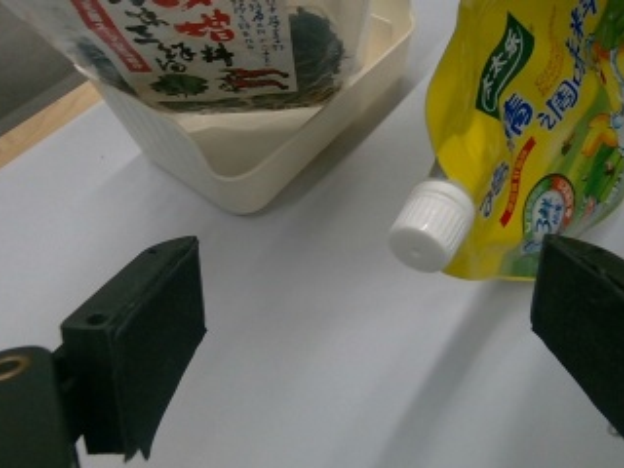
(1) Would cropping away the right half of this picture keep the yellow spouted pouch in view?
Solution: no
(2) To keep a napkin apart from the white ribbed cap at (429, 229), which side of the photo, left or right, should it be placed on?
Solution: left
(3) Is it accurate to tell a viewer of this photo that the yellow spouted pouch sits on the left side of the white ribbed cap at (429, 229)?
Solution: no
